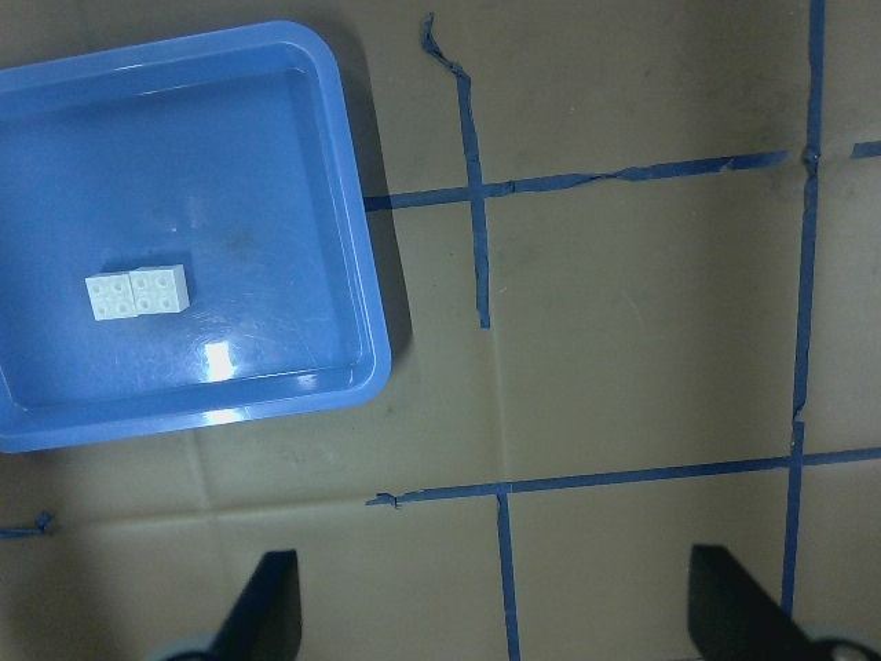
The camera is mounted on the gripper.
Answer: to be horizontally centred in the photo, the shallow blue plastic tray seen at (197, 152) moves right.
The answer for where the block seen at (157, 285) is vertically in the image relative to the shallow blue plastic tray seen at (197, 152) is down.
